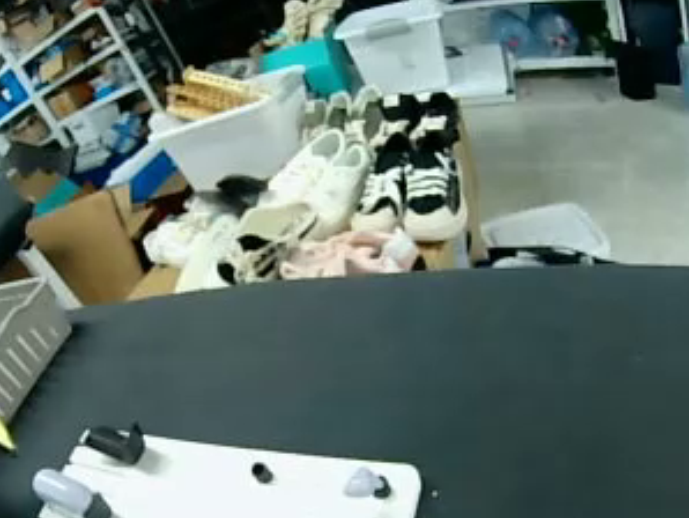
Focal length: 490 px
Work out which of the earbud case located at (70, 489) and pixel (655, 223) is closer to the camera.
The earbud case located at (70, 489)
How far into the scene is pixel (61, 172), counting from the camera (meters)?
3.432 m
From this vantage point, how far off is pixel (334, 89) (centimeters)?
141.1 cm
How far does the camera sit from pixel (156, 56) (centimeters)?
323.8 cm
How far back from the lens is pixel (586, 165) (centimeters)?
191.6 cm
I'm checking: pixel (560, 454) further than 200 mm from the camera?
Yes
